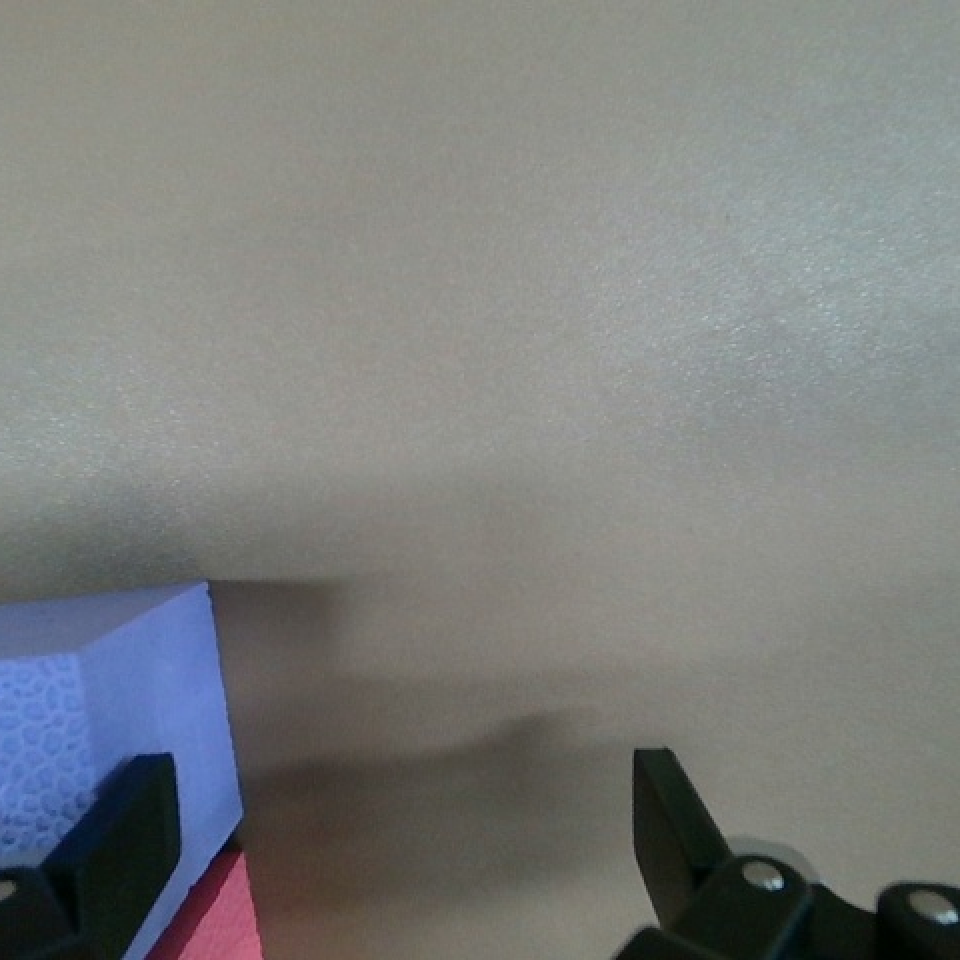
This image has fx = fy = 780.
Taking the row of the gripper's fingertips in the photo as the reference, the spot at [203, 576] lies above it.
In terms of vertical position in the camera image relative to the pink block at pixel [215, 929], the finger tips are further up.
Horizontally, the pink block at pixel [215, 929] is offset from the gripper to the left.
